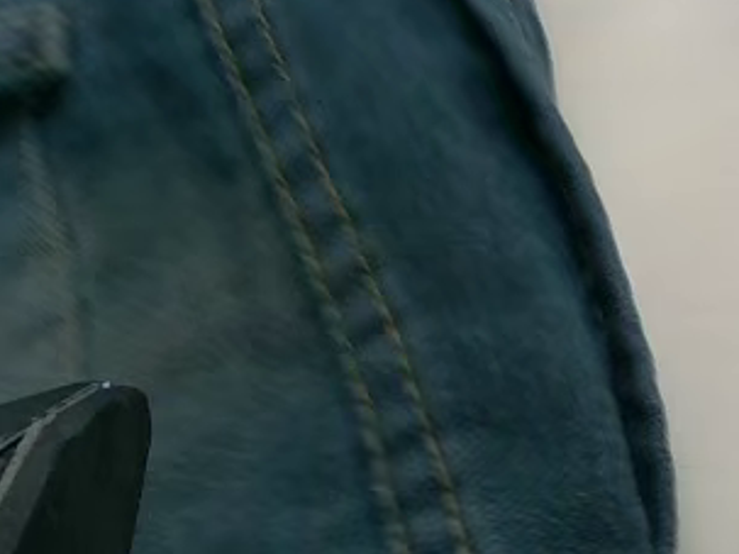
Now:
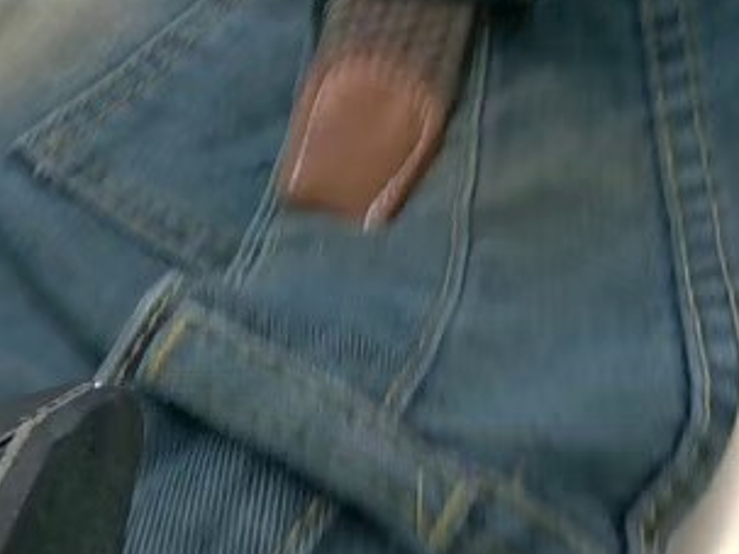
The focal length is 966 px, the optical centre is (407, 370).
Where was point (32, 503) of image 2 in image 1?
on the gripper
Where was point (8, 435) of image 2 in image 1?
on the gripper
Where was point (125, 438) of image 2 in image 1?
on the gripper
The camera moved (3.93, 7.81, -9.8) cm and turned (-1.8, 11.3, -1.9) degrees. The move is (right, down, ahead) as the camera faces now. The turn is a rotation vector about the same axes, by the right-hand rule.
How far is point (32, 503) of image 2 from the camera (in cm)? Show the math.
Same point in image 1: it moves with the camera, so can't triangulate
Depth by eye: about 7.0 cm
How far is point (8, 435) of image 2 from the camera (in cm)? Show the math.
Same point in image 1: it moves with the camera, so can't triangulate
Depth by eye: about 7.5 cm
